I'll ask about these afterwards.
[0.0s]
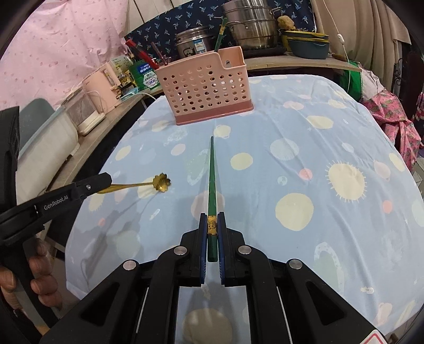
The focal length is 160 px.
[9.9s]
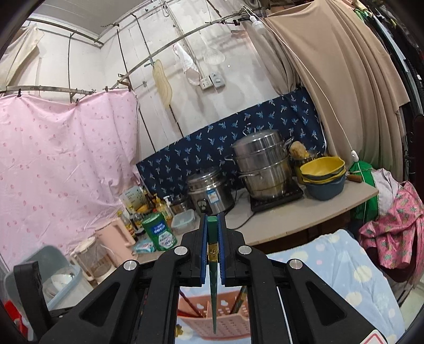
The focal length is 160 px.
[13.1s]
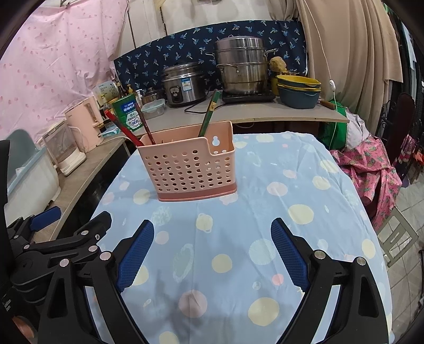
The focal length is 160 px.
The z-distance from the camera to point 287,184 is 14in.
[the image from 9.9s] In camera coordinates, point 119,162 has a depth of 43in.
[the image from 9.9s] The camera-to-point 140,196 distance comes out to 49in.
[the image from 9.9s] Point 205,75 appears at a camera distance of 43in.
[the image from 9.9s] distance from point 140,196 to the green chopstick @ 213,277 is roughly 51in
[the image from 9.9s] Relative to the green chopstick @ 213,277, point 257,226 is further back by 23in.
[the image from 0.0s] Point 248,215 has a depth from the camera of 7in.
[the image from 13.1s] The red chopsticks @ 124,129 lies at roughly 10in from the camera.
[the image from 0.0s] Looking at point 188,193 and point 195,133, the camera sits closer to point 188,193.
